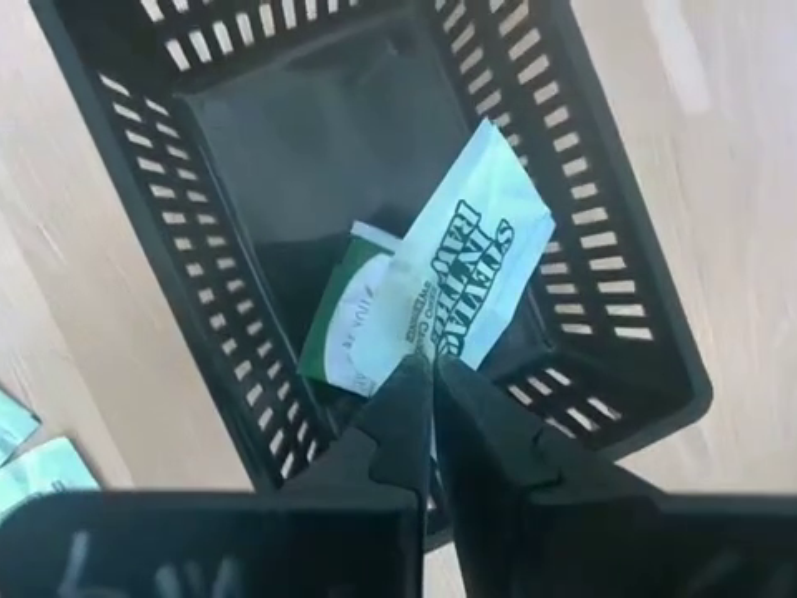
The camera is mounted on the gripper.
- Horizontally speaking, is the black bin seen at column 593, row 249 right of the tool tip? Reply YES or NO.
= YES
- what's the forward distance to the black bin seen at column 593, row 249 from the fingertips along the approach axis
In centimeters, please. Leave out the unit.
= 5.0
